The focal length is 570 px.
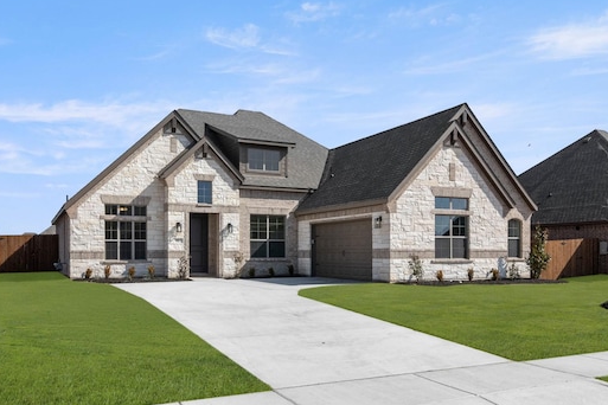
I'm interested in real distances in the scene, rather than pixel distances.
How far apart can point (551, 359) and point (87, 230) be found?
19890mm

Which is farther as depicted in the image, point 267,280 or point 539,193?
point 539,193

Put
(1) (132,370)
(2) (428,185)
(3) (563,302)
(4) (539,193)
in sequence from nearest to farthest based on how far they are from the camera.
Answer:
1. (1) (132,370)
2. (3) (563,302)
3. (2) (428,185)
4. (4) (539,193)

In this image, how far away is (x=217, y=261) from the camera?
26.1 metres

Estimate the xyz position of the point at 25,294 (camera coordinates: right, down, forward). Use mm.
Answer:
(-8677, 2862, 18090)

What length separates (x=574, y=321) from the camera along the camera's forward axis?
42.8 feet

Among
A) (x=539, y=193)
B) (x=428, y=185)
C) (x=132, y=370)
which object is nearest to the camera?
(x=132, y=370)

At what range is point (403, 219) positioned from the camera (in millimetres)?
22886

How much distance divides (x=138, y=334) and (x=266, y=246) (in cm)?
1659

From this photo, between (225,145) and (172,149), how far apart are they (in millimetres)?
3216

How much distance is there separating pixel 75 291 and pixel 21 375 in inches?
456

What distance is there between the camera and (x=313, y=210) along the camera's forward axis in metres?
26.6

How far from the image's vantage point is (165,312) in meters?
14.2

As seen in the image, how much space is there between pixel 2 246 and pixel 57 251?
8.51ft

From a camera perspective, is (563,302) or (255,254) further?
(255,254)

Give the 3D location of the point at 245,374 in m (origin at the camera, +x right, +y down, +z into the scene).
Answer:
(-0.85, 2.52, 8.41)

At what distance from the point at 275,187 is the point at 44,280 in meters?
10.8

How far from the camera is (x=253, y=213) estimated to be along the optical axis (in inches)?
1068

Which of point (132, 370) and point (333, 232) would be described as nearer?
point (132, 370)

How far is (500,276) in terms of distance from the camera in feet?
84.1

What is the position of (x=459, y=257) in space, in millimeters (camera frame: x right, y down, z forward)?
(6692, 2374, 24619)

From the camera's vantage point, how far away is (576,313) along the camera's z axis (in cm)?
1425

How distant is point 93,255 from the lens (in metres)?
24.3
